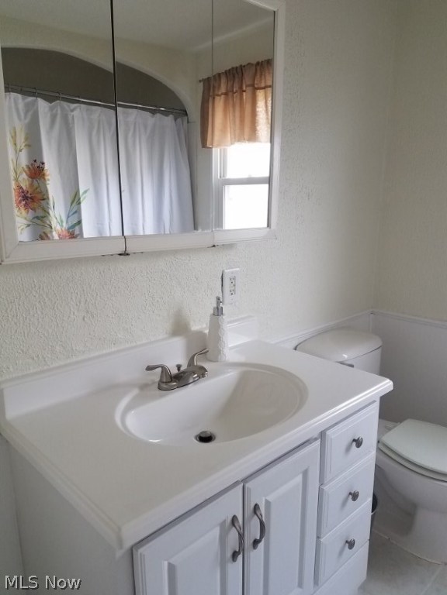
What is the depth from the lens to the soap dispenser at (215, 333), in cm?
150.2
